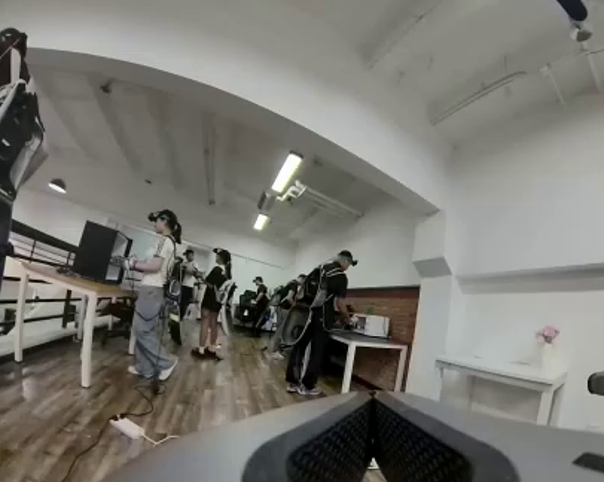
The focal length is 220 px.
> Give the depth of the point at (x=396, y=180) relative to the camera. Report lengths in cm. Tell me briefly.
From where the picture was taken, the point at (x=396, y=180) is about 184.8 cm away.
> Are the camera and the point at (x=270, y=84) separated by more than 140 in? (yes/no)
no
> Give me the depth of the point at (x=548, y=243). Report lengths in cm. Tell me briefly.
The distance between the lens and the point at (x=548, y=243) is 101.2 cm.
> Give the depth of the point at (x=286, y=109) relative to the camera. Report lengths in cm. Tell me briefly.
The z-distance from the camera to the point at (x=286, y=109) is 161.3 cm.
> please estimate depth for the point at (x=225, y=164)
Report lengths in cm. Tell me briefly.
Looking through the camera, the point at (x=225, y=164) is about 487.2 cm away.
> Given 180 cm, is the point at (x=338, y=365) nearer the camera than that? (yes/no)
no
